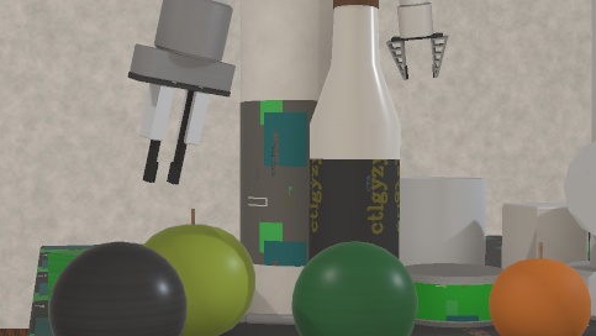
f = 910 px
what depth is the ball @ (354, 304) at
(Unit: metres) 0.469
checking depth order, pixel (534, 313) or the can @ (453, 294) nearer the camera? pixel (534, 313)
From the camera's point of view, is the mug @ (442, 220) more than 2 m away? no
